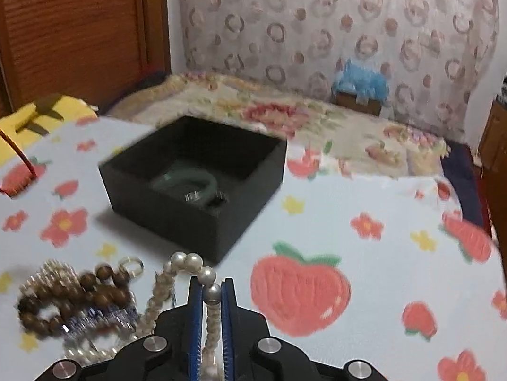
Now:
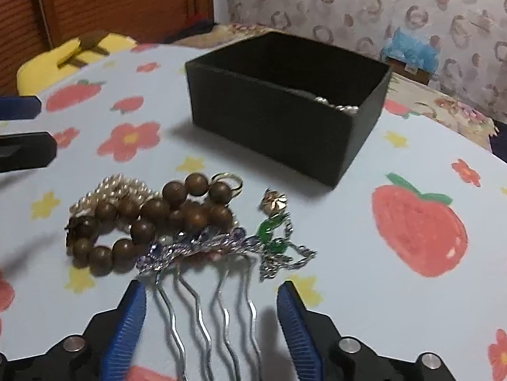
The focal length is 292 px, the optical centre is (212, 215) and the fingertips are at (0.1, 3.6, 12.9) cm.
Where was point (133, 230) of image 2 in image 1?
[61, 308]
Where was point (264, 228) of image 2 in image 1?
[152, 306]
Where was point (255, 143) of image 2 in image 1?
[157, 229]
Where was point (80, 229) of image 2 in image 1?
[26, 305]
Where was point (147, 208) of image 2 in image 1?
[69, 293]
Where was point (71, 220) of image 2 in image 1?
[20, 299]
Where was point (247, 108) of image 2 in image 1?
[144, 204]
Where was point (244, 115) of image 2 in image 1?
[144, 209]
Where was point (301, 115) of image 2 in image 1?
[181, 214]
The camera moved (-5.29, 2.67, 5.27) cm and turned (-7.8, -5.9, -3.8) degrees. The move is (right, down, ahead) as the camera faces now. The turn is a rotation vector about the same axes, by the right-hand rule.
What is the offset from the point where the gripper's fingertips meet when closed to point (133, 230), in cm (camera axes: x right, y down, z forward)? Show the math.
Same point in image 1: (61, 308)
Lens distortion: too large to triangulate
Estimated depth ≈ 14.9 cm
Right of the camera ≈ -4.2 cm
Down from the camera ≈ 0.8 cm
From the fingertips = (right, down, depth) - fingertips = (-4.2, 0.8, 14.9) - (0.1, 3.6, 12.9) = (-4.3, -2.8, 2.0) cm
If I closed now, would that point be between the fingertips? no
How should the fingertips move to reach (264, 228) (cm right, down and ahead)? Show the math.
Same point in image 1: (152, 306)
Lens distortion: small
Without the rotation = (152, 306) rotated by (7.8, 5.9, 3.8) degrees = (180, 260)
Parallax in x = 180 - 264 = -84 px
Pixels from centre = 180 - 212 = -32 px
Depth = (focal length · move right - pixels from centre · move ahead) / parallax = (292 · (-5.29) - (-32) · 5.27) / (-84) = (-1544.68 - (-168.64)) / (-84) = -1376.04 / (-84) = 16.4 cm
Right of the camera = (x - centre x) · depth / focal length = (264 - 212) · 16.4 / 292 = 2.9 cm
Down from the camera = (y - centre y) · depth / focal length = (228 - 215) · 16.4 / 292 = 0.7 cm
From the fingertips = (right, down, depth) - fingertips = (2.9, 0.7, 16.4) - (0.1, 3.6, 12.9) = (2.8, -2.9, 3.5) cm
If I closed now, would that point be between the fingertips? no
